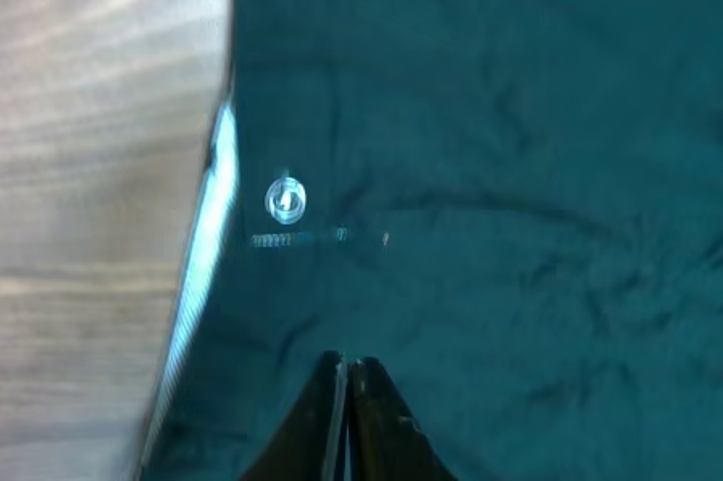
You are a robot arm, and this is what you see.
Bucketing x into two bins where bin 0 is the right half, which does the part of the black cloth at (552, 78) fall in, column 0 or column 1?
Column 0.

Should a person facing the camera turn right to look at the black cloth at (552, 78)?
No.

